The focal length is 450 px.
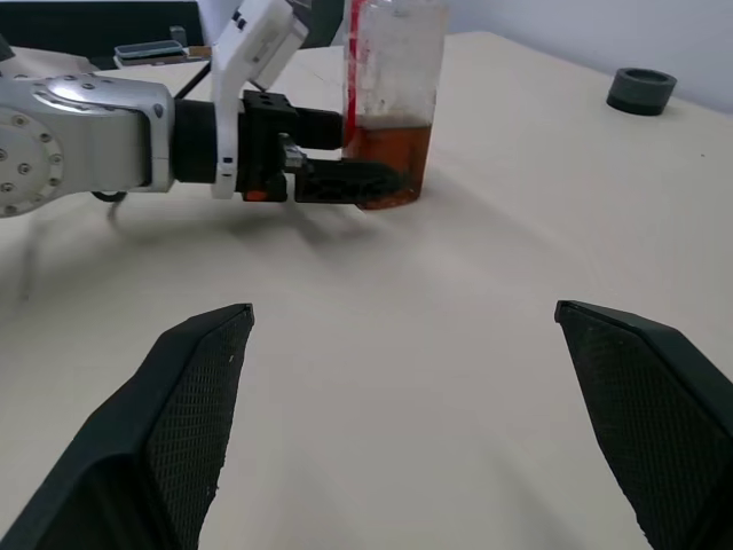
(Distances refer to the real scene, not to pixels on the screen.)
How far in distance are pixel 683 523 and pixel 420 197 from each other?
1.081 ft

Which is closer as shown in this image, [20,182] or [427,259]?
[20,182]

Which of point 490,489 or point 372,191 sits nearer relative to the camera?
point 490,489

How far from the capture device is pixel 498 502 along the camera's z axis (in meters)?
0.185

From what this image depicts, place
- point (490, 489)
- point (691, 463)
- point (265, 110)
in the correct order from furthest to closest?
point (265, 110) > point (490, 489) > point (691, 463)

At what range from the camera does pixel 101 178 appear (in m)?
0.259

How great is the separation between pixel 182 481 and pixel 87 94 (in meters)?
0.255

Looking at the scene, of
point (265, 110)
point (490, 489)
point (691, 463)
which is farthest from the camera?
point (265, 110)

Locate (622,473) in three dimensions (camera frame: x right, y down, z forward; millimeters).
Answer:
(46, 34, 78)

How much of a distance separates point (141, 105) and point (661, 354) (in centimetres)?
27.6

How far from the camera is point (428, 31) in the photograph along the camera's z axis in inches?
11.38

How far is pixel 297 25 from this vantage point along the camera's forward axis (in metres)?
0.245

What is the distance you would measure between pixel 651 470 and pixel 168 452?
2.87 inches

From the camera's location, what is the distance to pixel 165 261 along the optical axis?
0.304 meters

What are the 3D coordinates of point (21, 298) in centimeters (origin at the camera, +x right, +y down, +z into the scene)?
(-21.0, 1.4, 27.7)

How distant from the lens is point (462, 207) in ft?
1.213

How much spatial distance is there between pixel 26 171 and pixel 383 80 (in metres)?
0.213

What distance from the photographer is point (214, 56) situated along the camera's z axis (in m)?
0.252

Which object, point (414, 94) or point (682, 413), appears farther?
point (414, 94)

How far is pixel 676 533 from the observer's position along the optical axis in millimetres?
65

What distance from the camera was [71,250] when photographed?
0.312 meters

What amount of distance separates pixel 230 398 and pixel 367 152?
26.2 centimetres

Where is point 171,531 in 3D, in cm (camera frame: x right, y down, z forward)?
(-2.6, 3.5, 6.2)
